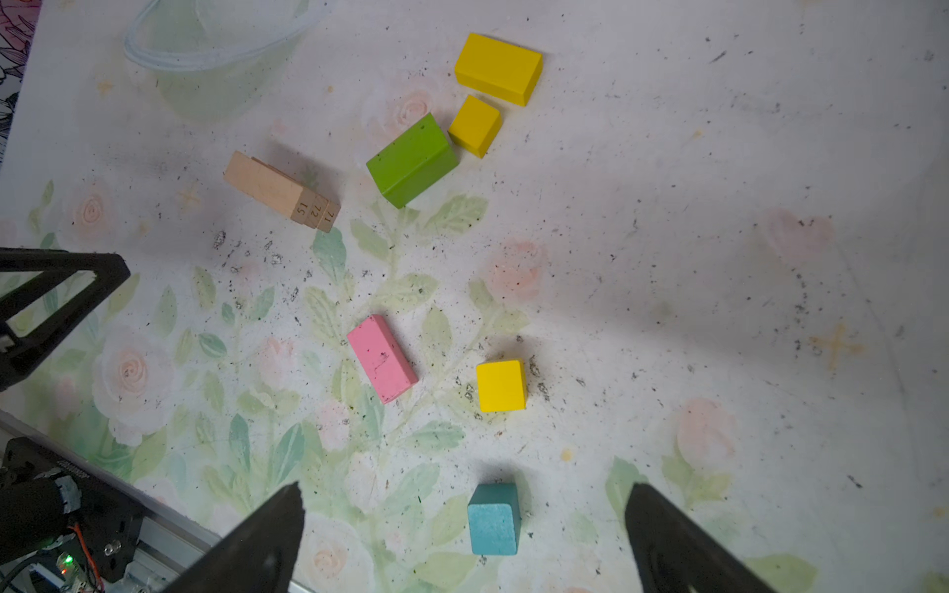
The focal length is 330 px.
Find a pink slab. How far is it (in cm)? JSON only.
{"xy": [387, 367], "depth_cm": 25.4}
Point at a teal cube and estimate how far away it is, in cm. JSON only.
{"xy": [492, 507], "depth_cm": 21.4}
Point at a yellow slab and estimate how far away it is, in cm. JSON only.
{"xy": [496, 66], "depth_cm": 24.6}
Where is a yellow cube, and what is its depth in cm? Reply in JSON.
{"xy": [476, 124], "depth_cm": 24.7}
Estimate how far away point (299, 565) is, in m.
0.28
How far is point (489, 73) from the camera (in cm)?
24.7
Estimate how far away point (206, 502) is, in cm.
30.6
